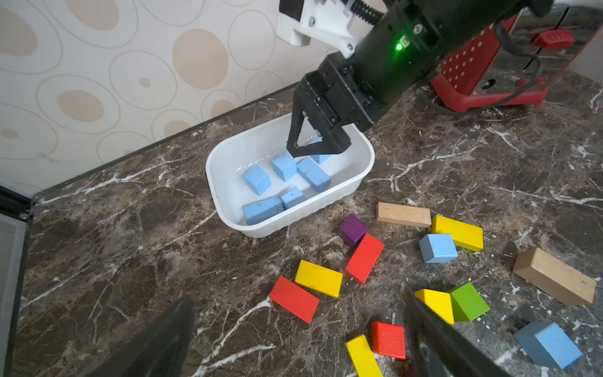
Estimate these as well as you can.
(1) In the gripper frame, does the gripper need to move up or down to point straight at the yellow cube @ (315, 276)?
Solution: down
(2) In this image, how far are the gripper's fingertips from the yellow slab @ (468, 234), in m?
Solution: 0.311
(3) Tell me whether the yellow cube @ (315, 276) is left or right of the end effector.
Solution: right
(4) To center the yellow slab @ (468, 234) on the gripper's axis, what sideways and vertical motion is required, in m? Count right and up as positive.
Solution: 0.238, -0.101
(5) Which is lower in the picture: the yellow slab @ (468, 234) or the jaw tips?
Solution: the jaw tips
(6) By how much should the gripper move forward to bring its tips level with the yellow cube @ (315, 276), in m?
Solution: 0.140
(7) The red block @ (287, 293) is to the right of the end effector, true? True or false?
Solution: false
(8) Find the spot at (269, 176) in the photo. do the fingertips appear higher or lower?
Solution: lower
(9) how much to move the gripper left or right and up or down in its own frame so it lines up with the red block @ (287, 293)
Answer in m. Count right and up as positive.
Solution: -0.015, -0.152
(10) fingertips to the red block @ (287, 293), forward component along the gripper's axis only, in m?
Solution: 0.124
